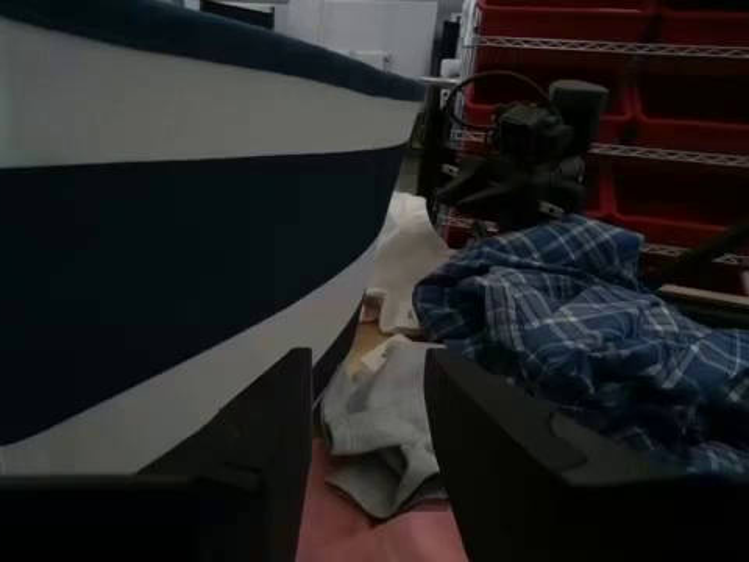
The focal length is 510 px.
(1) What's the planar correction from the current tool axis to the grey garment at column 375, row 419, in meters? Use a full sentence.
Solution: To center the grey garment at column 375, row 419 on the tool axis, the gripper moves 0.020 m right and 0.141 m down.
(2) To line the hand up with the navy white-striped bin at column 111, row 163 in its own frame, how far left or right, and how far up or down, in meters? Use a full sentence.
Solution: The sideways and vertical offset from the gripper's axis to the navy white-striped bin at column 111, row 163 is 0.057 m left and 0.043 m up.
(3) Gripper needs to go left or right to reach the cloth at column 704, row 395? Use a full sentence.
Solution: Compared with the jaws, the cloth at column 704, row 395 is off to the right.
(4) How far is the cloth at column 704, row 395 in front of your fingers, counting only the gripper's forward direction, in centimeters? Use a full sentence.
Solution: The forward distance from the fingertips along the gripper's axis to the cloth at column 704, row 395 is 17.9 cm.
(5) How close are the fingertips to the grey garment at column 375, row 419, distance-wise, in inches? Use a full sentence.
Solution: The distance separating the grey garment at column 375, row 419 from the fingertips is 9.3 in.
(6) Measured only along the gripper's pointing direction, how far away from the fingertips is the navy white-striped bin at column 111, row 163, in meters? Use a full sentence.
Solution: The remaining forward travel before the fingers are even with the navy white-striped bin at column 111, row 163 is 0.014 m.
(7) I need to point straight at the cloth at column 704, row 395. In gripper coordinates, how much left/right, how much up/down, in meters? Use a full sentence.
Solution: Aligning the claw with the cloth at column 704, row 395 in the gripper's frame takes 0.228 m right and 0.119 m down.
